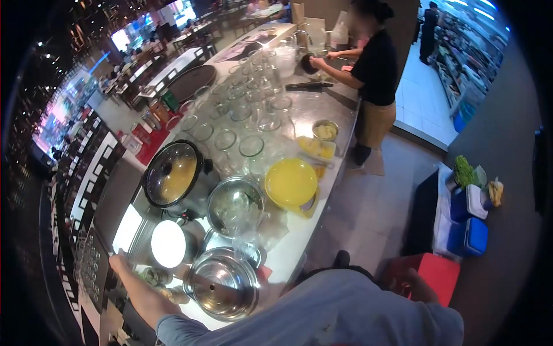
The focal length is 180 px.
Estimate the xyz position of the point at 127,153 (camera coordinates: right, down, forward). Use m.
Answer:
(-0.798, -0.092, 0.692)

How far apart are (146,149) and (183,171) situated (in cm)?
23.5

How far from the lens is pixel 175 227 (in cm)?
59.8

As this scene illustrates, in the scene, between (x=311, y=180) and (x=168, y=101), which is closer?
(x=311, y=180)

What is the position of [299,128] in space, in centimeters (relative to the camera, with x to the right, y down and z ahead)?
(11.8, -22.1, 90.3)

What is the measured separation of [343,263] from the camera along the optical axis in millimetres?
1239

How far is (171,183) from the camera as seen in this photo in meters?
0.653

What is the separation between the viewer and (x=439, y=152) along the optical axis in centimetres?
163.7

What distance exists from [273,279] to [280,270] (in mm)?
41

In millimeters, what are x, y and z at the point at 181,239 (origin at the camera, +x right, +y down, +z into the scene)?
(-368, 264, 575)

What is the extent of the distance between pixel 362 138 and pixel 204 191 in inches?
44.02

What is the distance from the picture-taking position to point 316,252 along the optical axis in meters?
1.379

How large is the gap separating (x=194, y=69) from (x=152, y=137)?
0.706 m

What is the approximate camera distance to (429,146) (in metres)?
1.702

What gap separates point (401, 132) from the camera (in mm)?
1841

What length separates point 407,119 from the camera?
1.711m

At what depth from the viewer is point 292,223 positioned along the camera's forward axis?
26.48 inches

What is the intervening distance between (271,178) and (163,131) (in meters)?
0.625

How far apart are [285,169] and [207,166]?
1.001 feet
